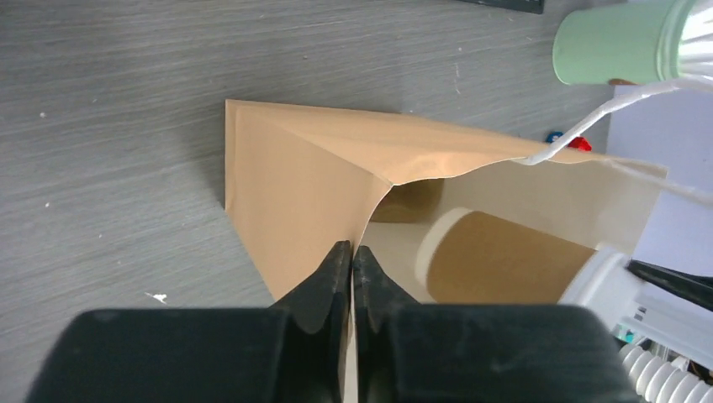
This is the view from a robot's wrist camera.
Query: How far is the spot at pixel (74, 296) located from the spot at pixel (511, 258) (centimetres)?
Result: 36.9
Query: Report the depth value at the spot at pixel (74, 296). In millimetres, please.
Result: 327
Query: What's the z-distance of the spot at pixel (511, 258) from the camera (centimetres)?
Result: 19.7
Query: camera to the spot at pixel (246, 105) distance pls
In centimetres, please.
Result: 31.2
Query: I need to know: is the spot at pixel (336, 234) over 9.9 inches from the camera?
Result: No
